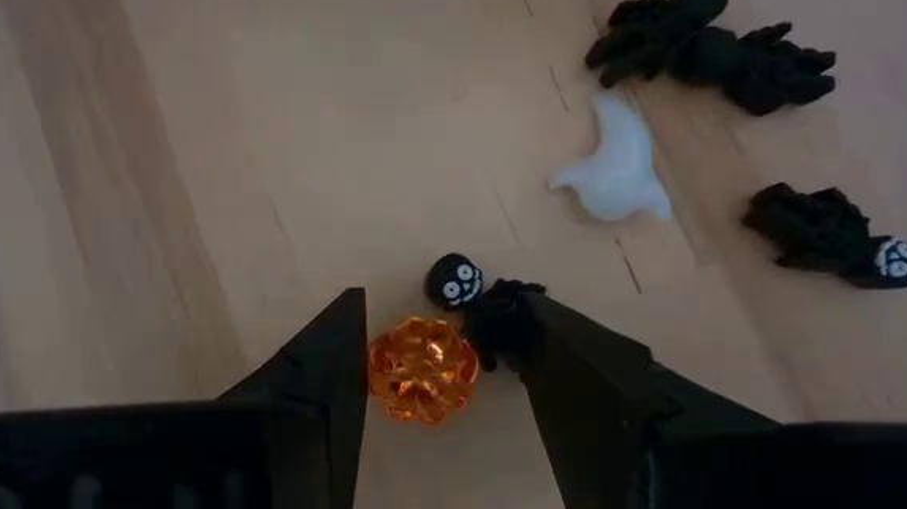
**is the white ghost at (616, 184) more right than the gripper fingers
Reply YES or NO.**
YES

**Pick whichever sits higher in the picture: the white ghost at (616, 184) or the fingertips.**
the white ghost at (616, 184)

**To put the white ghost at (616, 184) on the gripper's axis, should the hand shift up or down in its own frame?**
up

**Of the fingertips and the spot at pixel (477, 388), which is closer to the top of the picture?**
the fingertips

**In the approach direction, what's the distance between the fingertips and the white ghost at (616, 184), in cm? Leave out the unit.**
1.1

